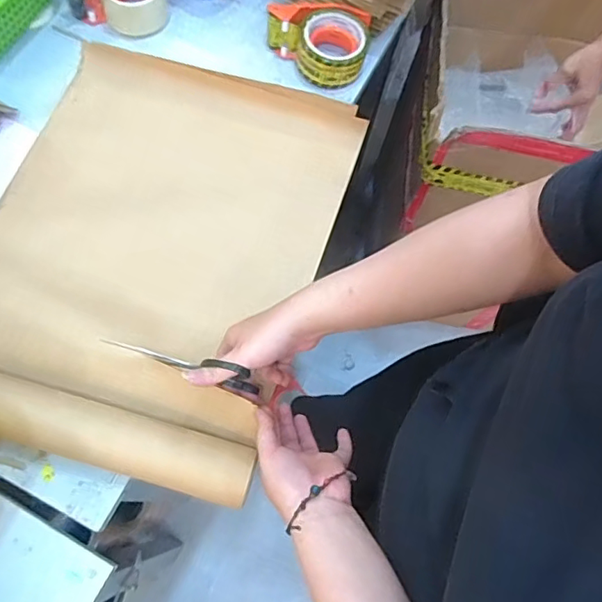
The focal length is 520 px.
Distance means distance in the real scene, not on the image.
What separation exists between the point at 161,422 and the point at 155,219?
0.880 ft

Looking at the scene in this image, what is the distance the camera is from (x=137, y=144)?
713 mm

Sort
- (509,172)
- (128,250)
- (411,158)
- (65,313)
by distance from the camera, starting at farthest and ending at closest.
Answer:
(411,158) > (509,172) > (128,250) > (65,313)

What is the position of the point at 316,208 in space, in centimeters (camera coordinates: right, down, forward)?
(2.0, -12.3, 69.5)

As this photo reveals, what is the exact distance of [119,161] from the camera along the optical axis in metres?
0.700

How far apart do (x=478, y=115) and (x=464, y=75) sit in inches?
5.32

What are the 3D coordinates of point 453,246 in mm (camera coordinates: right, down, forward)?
(119, -43, 415)

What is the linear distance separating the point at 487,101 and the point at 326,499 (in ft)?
3.557

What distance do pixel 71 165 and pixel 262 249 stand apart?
0.283 m

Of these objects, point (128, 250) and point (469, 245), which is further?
point (128, 250)

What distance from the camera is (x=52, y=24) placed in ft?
2.543

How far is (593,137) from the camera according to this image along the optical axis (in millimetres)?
1010

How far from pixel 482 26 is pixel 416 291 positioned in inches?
39.07

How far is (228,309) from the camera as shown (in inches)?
24.90

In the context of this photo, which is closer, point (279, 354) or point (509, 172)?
point (279, 354)

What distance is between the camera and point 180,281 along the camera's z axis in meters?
0.641

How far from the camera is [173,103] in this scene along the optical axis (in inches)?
28.48

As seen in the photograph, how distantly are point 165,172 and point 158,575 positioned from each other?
36.55 inches

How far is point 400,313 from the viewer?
0.462 m

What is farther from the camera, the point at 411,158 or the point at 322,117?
the point at 411,158

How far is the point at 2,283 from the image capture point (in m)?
0.574

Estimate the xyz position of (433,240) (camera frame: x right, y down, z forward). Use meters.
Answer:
(0.105, -0.049, 0.421)

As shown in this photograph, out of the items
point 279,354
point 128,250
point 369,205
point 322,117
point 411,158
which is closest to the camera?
point 279,354
